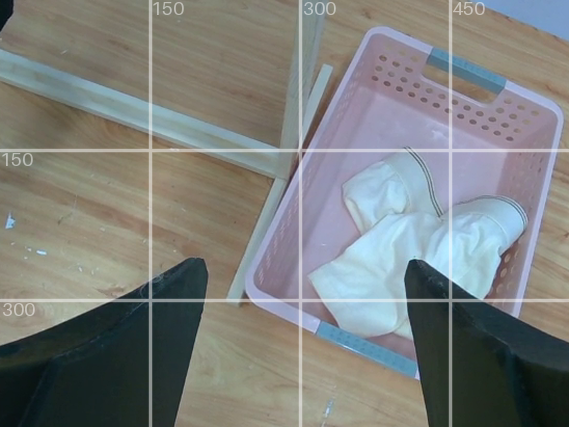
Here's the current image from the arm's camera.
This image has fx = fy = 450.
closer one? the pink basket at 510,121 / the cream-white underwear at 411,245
the cream-white underwear
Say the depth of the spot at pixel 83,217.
16.9 in
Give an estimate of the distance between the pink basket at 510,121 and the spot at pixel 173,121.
13.3 in
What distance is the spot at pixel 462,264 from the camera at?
14.3 in
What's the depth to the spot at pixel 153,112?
16.5 in
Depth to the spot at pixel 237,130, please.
18.5 in
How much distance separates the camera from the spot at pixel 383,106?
19.4 in
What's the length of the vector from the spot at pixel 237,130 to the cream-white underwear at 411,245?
8.5 in
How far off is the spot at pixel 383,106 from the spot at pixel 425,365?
16.3 in
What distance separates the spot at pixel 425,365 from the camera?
4.6 in
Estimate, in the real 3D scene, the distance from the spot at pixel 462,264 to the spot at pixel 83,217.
13.5 in
